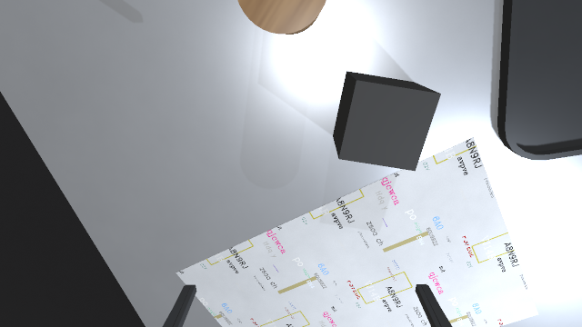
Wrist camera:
Let me know the depth of the block at pixel (383, 121). Report lengths in centimeters.

19.1

Out of the surface at (160, 232) and the surface at (136, 124), which is closer in?

surface at (136, 124)

what is distance between the block at pixel (383, 121) and the surface at (7, 220)
Report lengths in centimeters.

161.1

Please verify whether the lens is less than 30 cm from the surface at (312, 1).

yes

